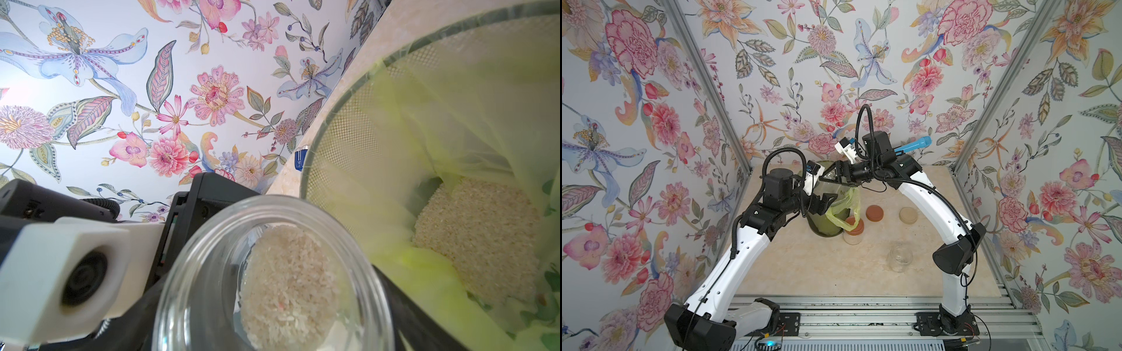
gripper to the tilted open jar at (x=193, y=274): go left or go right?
left
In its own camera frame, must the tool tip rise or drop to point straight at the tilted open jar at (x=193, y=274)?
up
